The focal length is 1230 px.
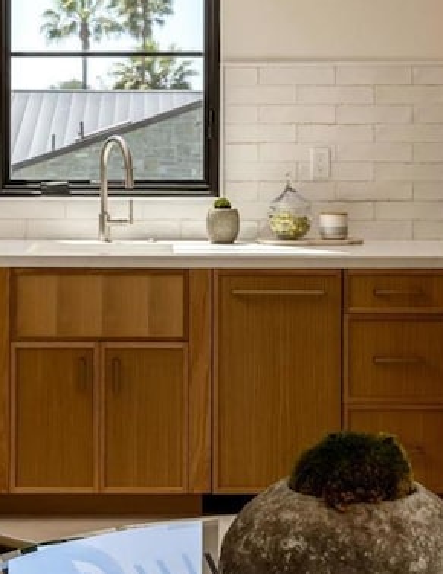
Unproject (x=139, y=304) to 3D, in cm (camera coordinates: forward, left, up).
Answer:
(416, 28, -6)

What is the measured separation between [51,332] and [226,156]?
105 centimetres

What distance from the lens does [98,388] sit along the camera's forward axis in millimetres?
4188

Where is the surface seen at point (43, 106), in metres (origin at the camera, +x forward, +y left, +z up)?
(4.75, 0.70, 0.71)

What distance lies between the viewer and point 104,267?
163 inches

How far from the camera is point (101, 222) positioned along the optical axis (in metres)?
4.57

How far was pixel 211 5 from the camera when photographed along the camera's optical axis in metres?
4.69

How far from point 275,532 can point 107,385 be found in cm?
303

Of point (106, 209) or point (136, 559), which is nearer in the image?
point (136, 559)

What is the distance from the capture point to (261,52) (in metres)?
4.70

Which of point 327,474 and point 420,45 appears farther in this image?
point 420,45

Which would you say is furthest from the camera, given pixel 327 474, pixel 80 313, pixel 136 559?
pixel 80 313

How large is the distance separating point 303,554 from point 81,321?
120 inches

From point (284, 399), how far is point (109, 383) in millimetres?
596

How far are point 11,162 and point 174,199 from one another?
658 mm

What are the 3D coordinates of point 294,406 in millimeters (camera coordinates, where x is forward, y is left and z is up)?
(4218, -244, -402)

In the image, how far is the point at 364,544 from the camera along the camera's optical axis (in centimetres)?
116

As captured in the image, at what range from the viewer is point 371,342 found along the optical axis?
421cm

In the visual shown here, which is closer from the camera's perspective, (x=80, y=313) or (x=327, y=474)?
(x=327, y=474)

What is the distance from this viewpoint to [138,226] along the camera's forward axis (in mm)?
4723

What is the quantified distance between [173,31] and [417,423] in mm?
1759

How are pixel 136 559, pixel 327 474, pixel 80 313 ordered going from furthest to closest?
1. pixel 80 313
2. pixel 136 559
3. pixel 327 474

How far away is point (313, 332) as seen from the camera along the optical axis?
4.20 m
